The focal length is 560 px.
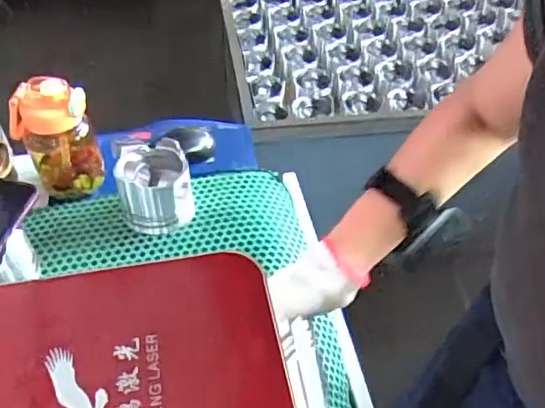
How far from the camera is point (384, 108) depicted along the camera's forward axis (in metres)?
1.289

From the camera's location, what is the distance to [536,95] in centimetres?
31.2

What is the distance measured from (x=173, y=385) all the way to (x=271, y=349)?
3.4 centimetres

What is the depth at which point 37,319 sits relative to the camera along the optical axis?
190 mm

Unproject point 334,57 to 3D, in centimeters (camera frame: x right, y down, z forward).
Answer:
(15.6, -36.7, 140.5)

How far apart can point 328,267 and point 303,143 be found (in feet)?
1.992

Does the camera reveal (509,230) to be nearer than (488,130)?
Yes

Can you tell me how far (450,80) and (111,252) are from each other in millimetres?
967

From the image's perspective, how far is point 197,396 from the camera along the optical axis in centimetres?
17.6

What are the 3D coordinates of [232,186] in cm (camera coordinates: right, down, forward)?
(-5.7, -2.4, 80.2)

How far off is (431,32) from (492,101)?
1176 mm

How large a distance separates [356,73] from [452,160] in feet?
3.071

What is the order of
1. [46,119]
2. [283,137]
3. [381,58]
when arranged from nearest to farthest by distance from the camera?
[46,119] < [283,137] < [381,58]

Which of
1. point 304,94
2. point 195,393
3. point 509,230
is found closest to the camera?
point 195,393

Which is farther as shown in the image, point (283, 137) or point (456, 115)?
point (283, 137)

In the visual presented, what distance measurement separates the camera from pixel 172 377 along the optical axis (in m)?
0.180

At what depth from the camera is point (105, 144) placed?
33.96 inches

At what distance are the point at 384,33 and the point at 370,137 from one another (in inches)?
20.97

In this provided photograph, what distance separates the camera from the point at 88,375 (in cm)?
17.9

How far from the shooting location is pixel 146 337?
18.8cm

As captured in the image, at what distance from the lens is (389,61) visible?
1422 millimetres

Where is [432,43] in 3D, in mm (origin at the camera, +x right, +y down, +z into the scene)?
(423, -423, 1482)

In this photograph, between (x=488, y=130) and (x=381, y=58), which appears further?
(x=381, y=58)
